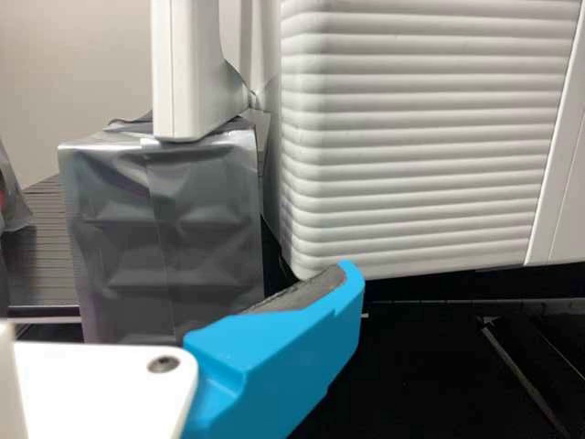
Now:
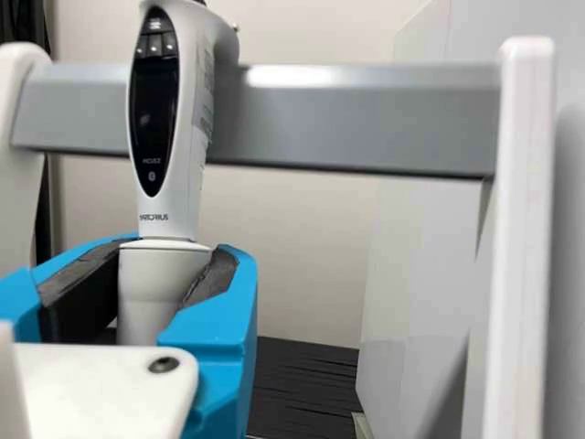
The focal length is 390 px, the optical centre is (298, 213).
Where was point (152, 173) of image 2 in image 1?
out of view
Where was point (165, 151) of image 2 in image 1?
out of view
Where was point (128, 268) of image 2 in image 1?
out of view
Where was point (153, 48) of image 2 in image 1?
out of view
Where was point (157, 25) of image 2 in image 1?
out of view
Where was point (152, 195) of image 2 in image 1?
out of view
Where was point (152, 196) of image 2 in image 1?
out of view
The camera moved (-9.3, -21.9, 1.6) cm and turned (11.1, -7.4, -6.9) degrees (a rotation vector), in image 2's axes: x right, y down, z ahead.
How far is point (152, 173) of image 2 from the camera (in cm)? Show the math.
Match in image 1: out of view, so can't triangulate
Estimated depth ~ 11.8 cm
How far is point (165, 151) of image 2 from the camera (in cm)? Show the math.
Match in image 1: out of view, so can't triangulate
Estimated depth ~ 11.7 cm
